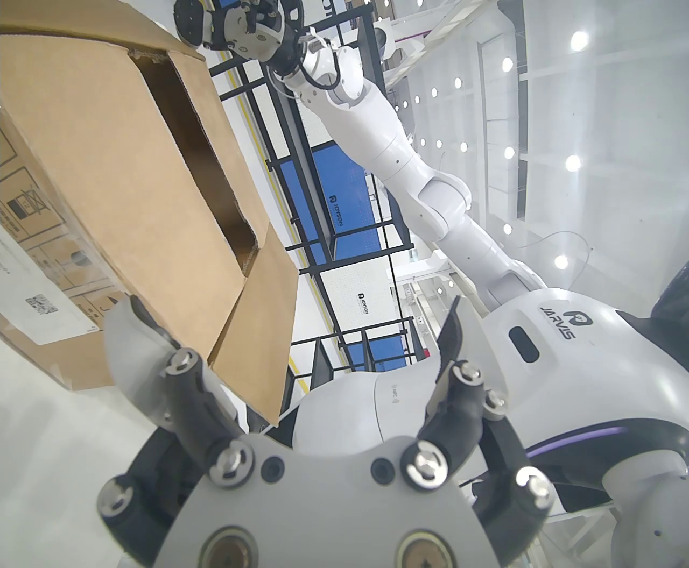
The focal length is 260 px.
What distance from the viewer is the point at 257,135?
2835 mm

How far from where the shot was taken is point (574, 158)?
346.3 cm

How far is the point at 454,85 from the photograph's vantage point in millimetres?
4938

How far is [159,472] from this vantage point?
0.222 feet

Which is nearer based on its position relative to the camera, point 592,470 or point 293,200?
point 592,470

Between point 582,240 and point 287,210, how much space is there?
14.966ft

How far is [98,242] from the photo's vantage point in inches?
5.35

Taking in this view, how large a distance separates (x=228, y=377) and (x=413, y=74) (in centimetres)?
728.5

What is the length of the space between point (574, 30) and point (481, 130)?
1.953 metres

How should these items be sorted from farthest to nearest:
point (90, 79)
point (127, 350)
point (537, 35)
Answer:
point (537, 35), point (90, 79), point (127, 350)

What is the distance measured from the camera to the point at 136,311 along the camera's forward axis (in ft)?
0.266

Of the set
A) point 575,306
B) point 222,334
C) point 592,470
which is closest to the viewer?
point 222,334

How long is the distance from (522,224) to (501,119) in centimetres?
189.5

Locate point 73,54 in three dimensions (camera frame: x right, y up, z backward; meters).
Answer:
(-0.148, 0.136, -0.128)

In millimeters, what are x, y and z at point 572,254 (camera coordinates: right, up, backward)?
(4028, 571, -4052)

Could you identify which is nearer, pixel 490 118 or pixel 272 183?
pixel 272 183

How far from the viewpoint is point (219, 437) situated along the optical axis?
62 millimetres

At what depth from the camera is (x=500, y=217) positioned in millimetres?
4958

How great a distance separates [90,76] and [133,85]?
0.123ft

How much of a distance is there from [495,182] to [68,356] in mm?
6120

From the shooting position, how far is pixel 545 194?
4.071 m

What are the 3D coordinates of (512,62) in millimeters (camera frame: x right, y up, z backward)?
(2948, 3631, -3796)

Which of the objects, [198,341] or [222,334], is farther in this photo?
[222,334]
